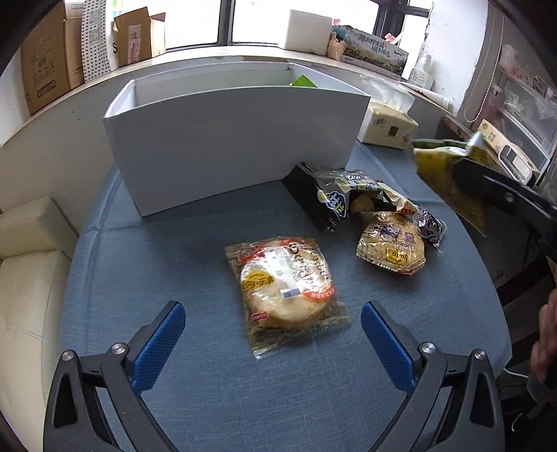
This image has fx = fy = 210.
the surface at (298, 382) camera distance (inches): 5
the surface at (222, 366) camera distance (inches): 5
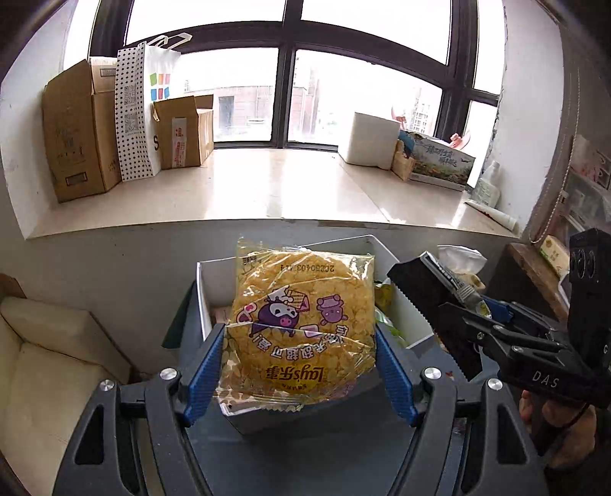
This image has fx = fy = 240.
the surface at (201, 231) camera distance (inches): 15
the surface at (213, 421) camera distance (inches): 9
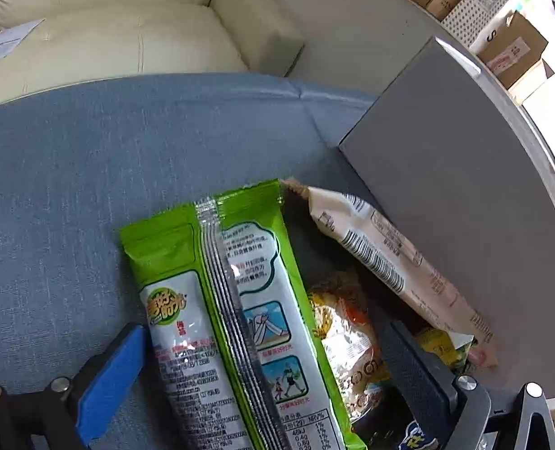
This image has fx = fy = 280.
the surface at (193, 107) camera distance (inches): 7
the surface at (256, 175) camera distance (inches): 7
